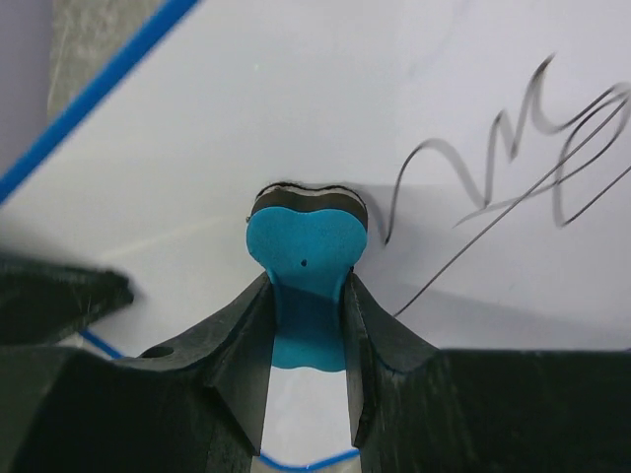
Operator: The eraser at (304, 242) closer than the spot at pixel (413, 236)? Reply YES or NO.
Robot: YES
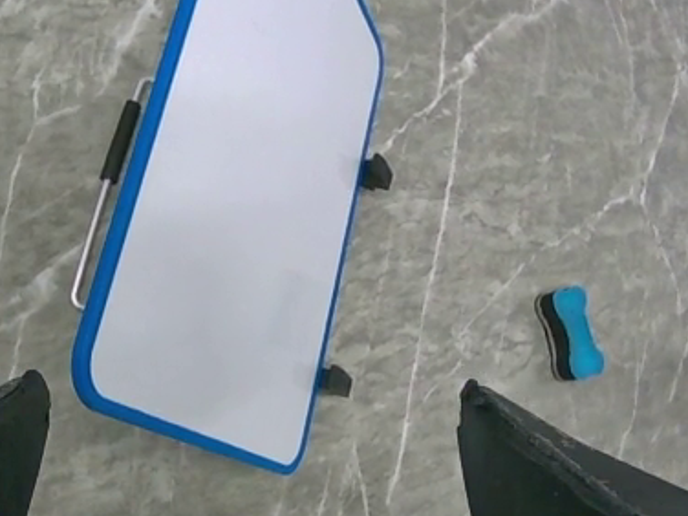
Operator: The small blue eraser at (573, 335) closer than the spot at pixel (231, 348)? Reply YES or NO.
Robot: NO
